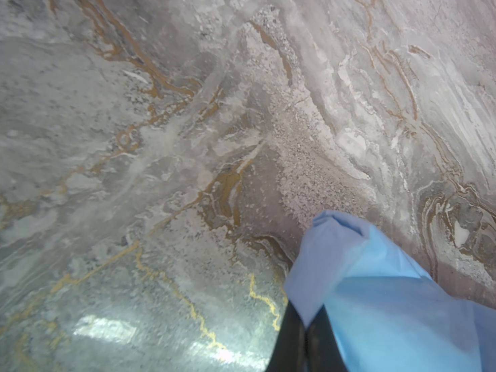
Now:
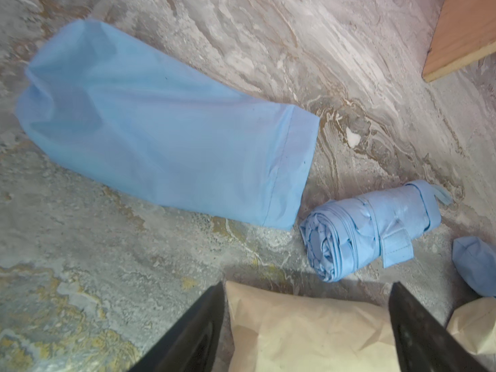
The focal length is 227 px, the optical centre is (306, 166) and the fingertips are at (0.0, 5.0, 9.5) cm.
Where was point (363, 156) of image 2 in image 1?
[469, 257]
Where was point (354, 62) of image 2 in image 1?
[475, 135]
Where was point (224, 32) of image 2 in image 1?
[339, 104]
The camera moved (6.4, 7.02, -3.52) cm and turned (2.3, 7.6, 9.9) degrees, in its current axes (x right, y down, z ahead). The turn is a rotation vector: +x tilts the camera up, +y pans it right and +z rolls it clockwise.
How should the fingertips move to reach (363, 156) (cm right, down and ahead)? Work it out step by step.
Same point in image 1: (469, 257)
Lens distortion: small
Without the rotation = (469, 257) rotated by (-2.3, -7.6, -9.9) degrees = (442, 234)
Parallax in x = 442 − 363 = 79 px
Pixels from centre = 442 − 306 = 136 px
Depth = (focal length × move right − pixels from centre × move ahead) / parallax = (227 × 6.4 − 136 × (-3.52)) / 79 = (1452.8 − (-478.72)) / 79 = 1931.52 / 79 = 24.4 cm
Right of the camera = (x − centre x) × depth / focal length = (363 − 306) × 24.4 / 227 = 6.1 cm
Down from the camera = (y − centre y) × depth / focal length = (156 − 166) × 24.4 / 227 = -1.1 cm
From the fingertips = (right, down, depth) − fingertips = (6.1, -1.1, 24.4) − (0.0, 5.0, 9.5) = (6.1, -6.1, 14.9) cm
Would closing now pinch that exact spot? no
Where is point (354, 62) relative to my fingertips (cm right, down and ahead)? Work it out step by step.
Same point in image 1: (475, 135)
Lens distortion: small
Without the rotation = (475, 135) rotated by (-2.3, -7.6, -9.9) degrees = (425, 123)
Parallax in x = 425 − 354 = 71 px
Pixels from centre = 425 − 306 = 119 px
Depth = (focal length × move right − pixels from centre × move ahead) / parallax = (227 × 6.4 − 119 × (-3.52)) / 71 = (1452.8 − (-418.88)) / 71 = 1871.68 / 71 = 26.4 cm
Right of the camera ≈ 5.5 cm
Down from the camera ≈ -11.3 cm
From the fingertips = (right, down, depth) − fingertips = (5.5, -11.3, 26.4) − (0.0, 5.0, 9.5) = (5.5, -16.3, 16.9) cm
Would closing now pinch that exact spot? no
